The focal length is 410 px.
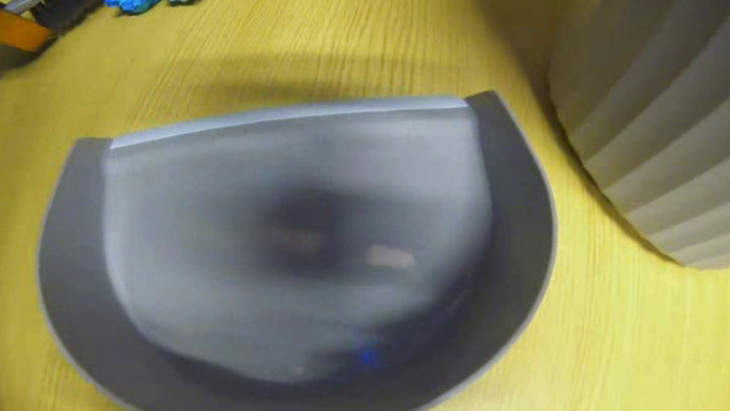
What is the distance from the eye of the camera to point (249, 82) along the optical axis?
178mm

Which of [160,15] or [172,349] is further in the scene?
[160,15]

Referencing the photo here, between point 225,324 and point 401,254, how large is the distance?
7.6 cm

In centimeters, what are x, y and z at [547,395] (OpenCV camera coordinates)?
(7.8, 7.9, 12.9)

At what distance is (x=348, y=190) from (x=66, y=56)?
0.212 m

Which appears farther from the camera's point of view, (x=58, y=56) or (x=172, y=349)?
(x=58, y=56)

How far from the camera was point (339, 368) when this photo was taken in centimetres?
13.7

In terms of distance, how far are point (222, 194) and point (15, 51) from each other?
0.812 feet

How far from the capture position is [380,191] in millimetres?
161

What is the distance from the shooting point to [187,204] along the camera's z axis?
0.504 ft

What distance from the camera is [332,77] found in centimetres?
18.0

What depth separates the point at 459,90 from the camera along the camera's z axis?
18.2cm

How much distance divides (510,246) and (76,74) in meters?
0.253

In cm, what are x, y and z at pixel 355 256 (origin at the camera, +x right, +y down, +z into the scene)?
(-0.3, 2.3, 15.3)

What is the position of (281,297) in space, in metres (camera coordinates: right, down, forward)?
(-0.032, 0.040, 0.146)

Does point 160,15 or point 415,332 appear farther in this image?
point 160,15

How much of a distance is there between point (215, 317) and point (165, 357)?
0.093 ft

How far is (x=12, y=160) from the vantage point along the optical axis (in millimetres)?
160

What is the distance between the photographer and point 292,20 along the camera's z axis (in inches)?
7.65

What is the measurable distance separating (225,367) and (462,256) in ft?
0.348

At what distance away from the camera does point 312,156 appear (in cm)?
16.2
